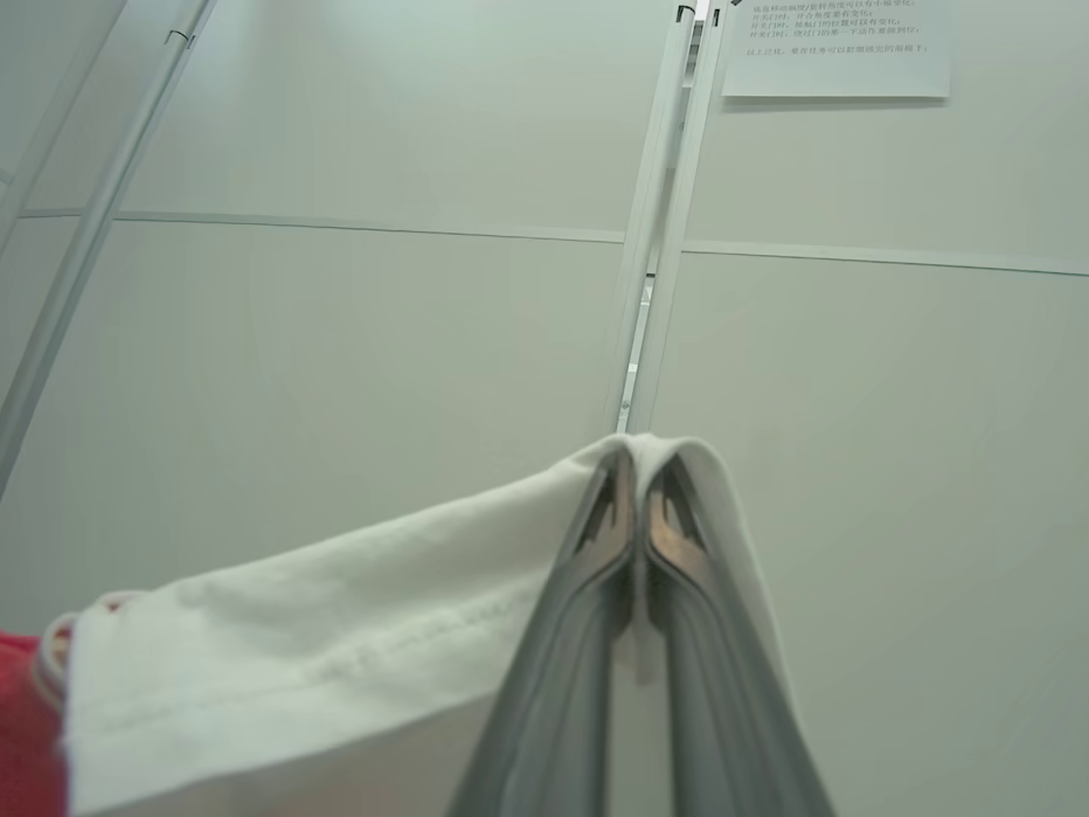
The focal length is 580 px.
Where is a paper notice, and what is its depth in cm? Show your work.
Pixel: (848, 48)
Opposite edges: (733, 48), (948, 48)
Apparent span = 948 − 733 = 215 px
Physical span ≈ 30.3 cm
Depth = focal length × physical span ÷ apparent span = 580 × 30.3 ÷ 215 = 81.7 cm
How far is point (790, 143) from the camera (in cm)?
79.1
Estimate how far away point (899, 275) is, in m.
0.714
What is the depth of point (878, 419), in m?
0.673
